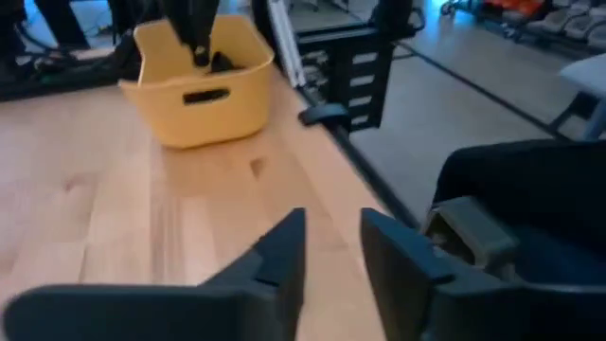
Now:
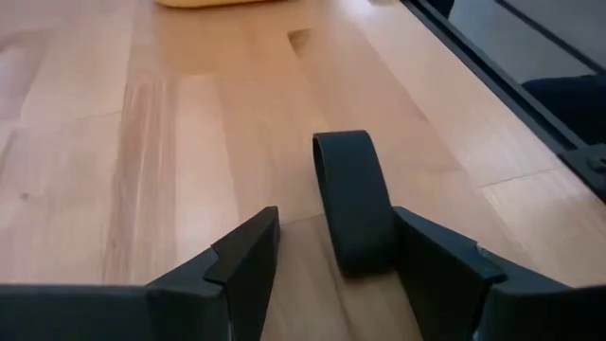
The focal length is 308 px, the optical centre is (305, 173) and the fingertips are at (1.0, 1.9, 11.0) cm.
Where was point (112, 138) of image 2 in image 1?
[145, 245]
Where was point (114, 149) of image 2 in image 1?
[147, 251]
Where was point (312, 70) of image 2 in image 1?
[265, 188]
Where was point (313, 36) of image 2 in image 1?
[266, 162]
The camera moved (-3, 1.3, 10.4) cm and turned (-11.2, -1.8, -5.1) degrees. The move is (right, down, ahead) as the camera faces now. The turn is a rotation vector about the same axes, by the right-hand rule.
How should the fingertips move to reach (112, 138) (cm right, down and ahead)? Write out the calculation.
Match in image 1: (145, 245)
Lens distortion: small
With the camera's turn undone = (145, 245) rotated by (11.2, 1.8, 5.1) degrees = (157, 170)
Parallax in x = 157 − 112 = 45 px
Pixels from centre = 157 − 305 = -148 px
Depth = (focal length × move right − pixels from centre × move ahead) ÷ parallax = (308 × (-3) − (-148) × 10.4) ÷ 45 = (-924 − (-1539.2)) ÷ 45 = 615.2 ÷ 45 = 13.7 cm
Right of the camera = (x − centre x) × depth ÷ focal length = (112 − 305) × 13.7 ÷ 308 = -8.6 cm
Down from the camera = (y − centre y) × depth ÷ focal length = (138 − 173) × 13.7 ÷ 308 = -1.6 cm
From the fingertips = (right, down, depth) − fingertips = (-8.6, -1.6, 13.7) − (1.0, 1.9, 11.0) = (-9.6, -3.5, 2.7) cm
Is that point where the fingertips would close? no
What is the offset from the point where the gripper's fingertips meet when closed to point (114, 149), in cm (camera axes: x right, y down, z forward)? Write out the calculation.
Match in image 1: (147, 251)
Lens distortion: small
With the camera's turn undone = (147, 251) rotated by (11.2, 1.8, 5.1) degrees = (159, 175)
Parallax in x = 159 − 114 = 45 px
Pixels from centre = 159 − 305 = -146 px
Depth = (focal length × move right − pixels from centre × move ahead) ÷ parallax = (308 × (-3) − (-146) × 10.4) ÷ 45 = (-924 − (-1518.4)) ÷ 45 = 594.4 ÷ 45 = 13.2 cm
Right of the camera = (x − centre x) × depth ÷ focal length = (114 − 305) × 13.2 ÷ 308 = -8.2 cm
Down from the camera = (y − centre y) × depth ÷ focal length = (149 − 173) × 13.2 ÷ 308 = -1.0 cm
From the fingertips = (right, down, depth) − fingertips = (-8.2, -1.0, 13.2) − (1.0, 1.9, 11.0) = (-9.2, -2.9, 2.2) cm
Is that point where the fingertips would close? no
